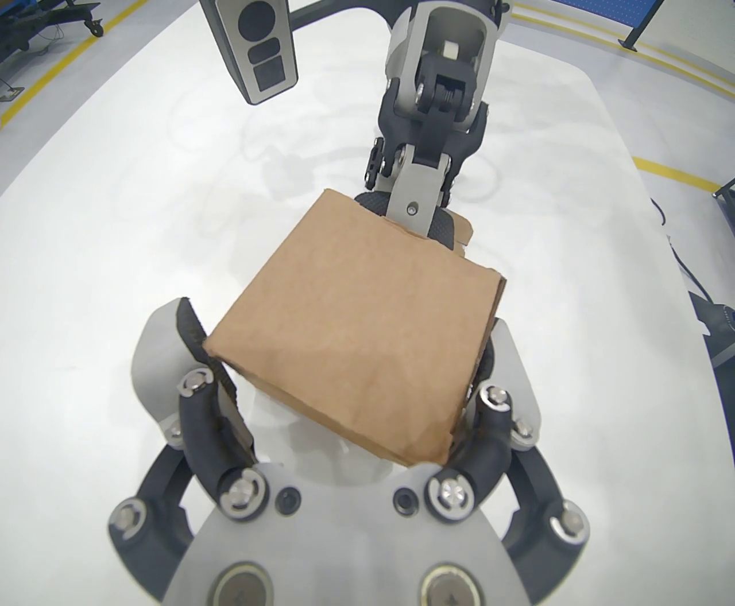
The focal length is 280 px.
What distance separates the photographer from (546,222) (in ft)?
0.78

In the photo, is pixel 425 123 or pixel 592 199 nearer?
pixel 425 123

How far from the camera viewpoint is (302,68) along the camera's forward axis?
0.30 m

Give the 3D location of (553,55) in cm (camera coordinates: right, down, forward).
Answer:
(136.2, -170.5, 168.0)

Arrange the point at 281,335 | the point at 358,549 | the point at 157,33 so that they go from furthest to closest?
the point at 157,33 > the point at 281,335 > the point at 358,549

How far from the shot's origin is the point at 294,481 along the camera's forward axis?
0.198 feet

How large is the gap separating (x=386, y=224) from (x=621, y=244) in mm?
266

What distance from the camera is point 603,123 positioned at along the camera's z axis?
331mm

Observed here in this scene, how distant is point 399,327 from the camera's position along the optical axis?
0.10 meters

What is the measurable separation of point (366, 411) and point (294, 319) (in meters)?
0.04

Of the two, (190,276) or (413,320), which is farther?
(190,276)

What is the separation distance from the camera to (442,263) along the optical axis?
10.9 cm

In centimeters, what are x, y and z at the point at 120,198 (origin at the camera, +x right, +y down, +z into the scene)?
(-17.7, -8.4, 20.0)

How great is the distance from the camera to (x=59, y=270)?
0.563ft

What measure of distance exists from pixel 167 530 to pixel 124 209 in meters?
0.22

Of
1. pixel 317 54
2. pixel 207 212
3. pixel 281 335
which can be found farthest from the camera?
pixel 317 54

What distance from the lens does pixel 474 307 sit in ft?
0.34

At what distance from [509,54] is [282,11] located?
44.4cm

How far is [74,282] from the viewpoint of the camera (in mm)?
169

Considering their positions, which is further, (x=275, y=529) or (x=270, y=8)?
(x=270, y=8)

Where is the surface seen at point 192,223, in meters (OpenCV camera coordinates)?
(-0.116, -0.062, 0.198)

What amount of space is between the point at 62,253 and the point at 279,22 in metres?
0.20

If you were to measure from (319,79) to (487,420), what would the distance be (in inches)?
14.18
